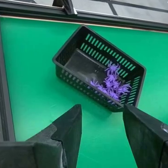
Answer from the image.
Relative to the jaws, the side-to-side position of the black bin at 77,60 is 3.3 centimetres to the left.
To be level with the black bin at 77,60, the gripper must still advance 20.4 centimetres.
